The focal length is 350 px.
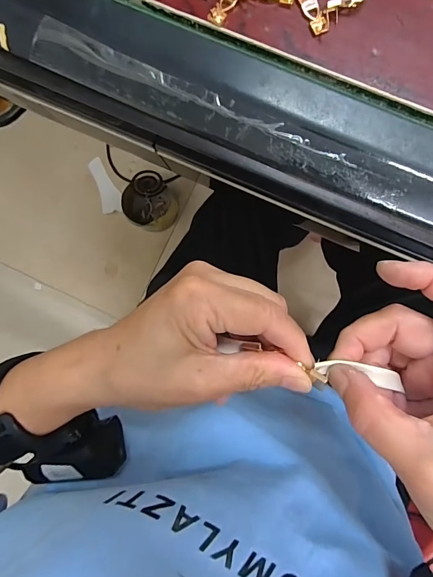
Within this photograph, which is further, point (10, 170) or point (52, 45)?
point (10, 170)

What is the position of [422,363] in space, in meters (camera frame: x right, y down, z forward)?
(0.111, 0.039, 0.191)

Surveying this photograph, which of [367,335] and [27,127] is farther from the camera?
[27,127]

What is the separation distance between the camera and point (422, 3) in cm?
22.0

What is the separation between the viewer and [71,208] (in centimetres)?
105.0

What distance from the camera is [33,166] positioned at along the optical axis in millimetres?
988

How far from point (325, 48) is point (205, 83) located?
9.0 centimetres

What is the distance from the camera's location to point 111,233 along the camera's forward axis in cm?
104.2

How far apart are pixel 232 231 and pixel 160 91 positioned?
0.923 ft

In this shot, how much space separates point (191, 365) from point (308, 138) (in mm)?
170

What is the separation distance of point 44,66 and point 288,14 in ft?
0.613

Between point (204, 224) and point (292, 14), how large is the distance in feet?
1.049

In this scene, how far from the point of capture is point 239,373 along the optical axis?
0.192 metres

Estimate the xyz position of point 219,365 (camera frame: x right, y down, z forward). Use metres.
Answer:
(0.002, 0.038, 0.192)

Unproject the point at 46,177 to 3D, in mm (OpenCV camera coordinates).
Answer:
(-481, -322, 1002)

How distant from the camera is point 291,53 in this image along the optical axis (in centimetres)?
23.1

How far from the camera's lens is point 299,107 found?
9.19 inches

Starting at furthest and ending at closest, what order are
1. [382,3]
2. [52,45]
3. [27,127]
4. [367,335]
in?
[27,127] > [52,45] > [382,3] > [367,335]

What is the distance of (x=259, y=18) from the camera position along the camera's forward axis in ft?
0.764

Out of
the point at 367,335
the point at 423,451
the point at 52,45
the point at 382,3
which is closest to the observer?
the point at 423,451

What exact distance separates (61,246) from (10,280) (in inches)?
9.70

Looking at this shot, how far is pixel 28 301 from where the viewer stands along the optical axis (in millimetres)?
1230

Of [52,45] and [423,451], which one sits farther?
[52,45]
